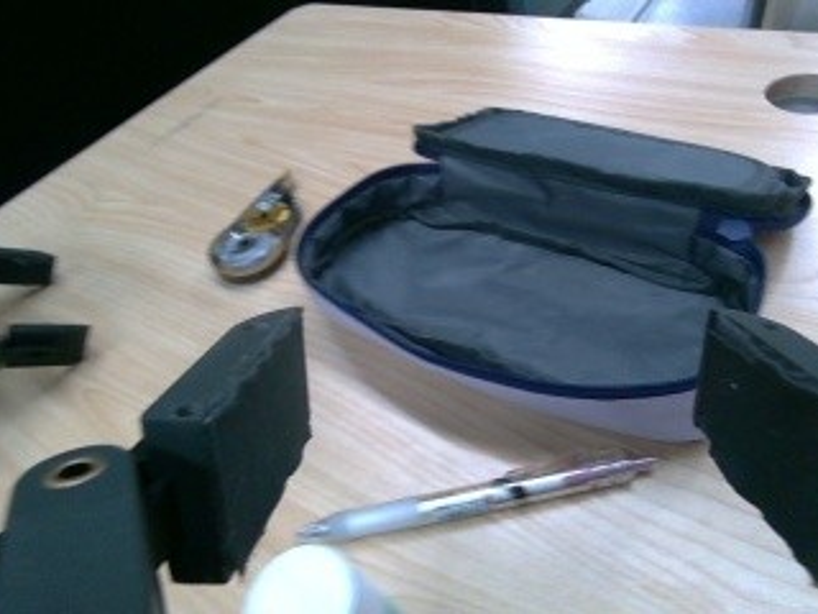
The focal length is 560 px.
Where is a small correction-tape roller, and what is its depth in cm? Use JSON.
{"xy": [256, 234], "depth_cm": 36.2}
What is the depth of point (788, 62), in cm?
39.7
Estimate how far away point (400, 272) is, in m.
0.314
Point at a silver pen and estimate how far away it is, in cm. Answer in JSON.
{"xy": [479, 497], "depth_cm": 22.6}
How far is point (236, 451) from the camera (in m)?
0.070
